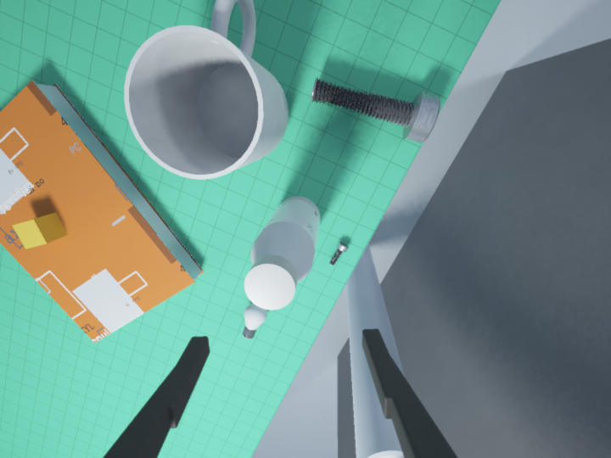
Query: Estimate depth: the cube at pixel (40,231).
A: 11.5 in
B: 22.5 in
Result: A
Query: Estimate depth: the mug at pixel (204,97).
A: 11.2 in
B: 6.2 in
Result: A
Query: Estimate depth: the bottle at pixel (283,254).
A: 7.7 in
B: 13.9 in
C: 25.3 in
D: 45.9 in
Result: A
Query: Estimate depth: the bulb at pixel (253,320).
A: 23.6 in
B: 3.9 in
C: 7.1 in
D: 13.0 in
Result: D
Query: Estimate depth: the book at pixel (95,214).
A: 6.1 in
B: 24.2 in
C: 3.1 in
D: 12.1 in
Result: D
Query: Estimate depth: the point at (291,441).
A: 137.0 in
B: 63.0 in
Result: B
